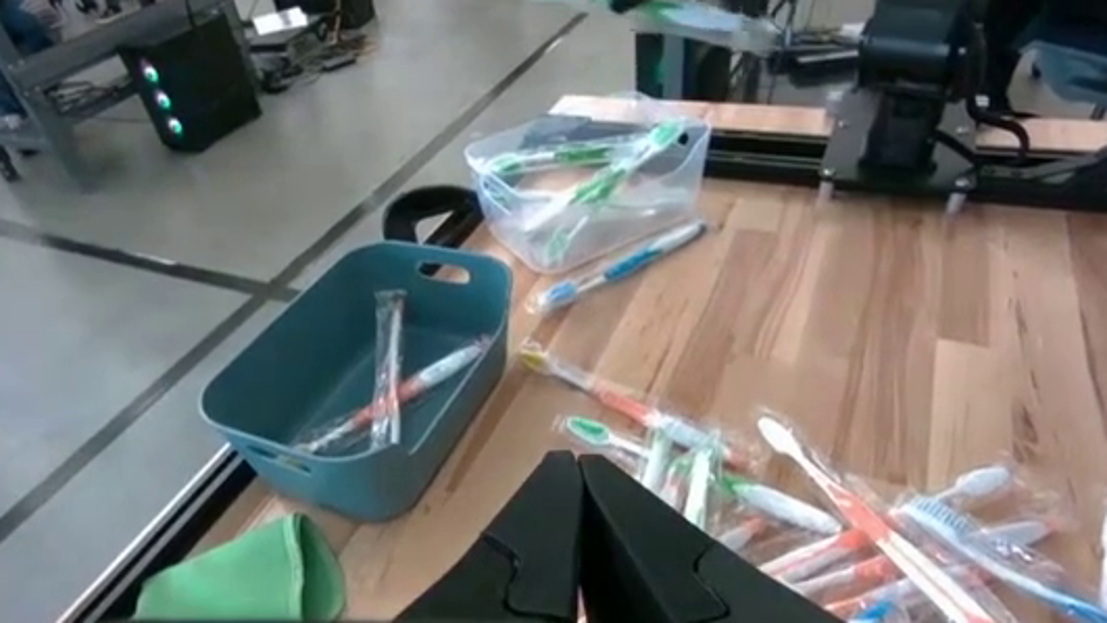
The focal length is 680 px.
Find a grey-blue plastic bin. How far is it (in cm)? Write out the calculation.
Location: (297, 382)
Endpoints: (269, 484), (499, 263)
Size in the image = √((499 - 269)² + (484 - 263)²) = 319 px
Actual size ≈ 21.6 cm
Distance from the camera = focal length × actual size / size in the image = 680 × 21.6 / 319 = 46.0 cm
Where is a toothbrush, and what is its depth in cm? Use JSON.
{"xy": [951, 599], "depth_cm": 32.1}
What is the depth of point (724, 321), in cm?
52.4
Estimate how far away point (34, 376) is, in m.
2.062
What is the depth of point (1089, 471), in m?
0.384
